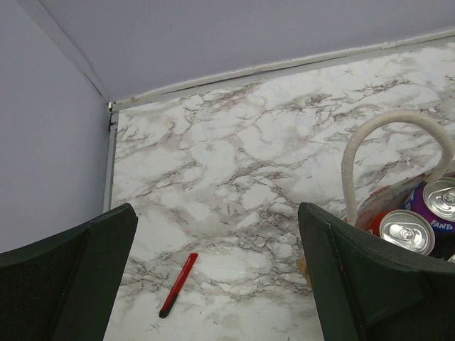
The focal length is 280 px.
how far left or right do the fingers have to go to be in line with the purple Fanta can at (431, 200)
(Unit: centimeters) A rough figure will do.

23 cm right, roughly.

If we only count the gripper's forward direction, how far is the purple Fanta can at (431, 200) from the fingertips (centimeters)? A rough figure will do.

Looks like 9 cm.

